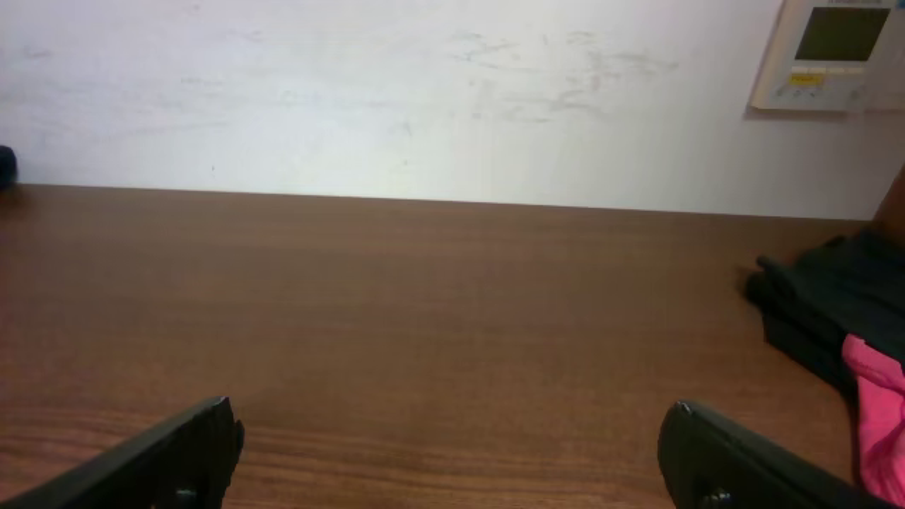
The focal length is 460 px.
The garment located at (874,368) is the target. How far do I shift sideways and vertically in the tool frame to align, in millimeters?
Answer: 308 millimeters right, 142 millimeters down
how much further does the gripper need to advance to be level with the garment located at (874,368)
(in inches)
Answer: roughly 7.7 inches
